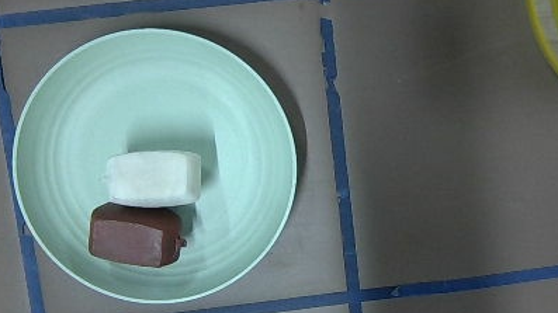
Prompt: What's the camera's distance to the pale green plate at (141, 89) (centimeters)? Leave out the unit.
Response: 48.0

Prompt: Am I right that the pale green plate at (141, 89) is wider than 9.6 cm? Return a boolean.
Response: True

